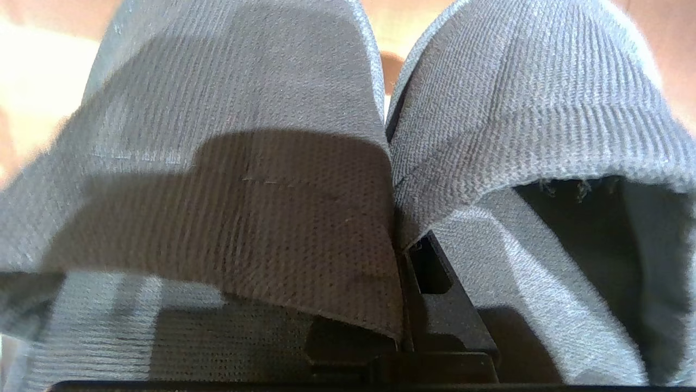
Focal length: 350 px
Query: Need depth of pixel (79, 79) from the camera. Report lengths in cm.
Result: 48.8 cm
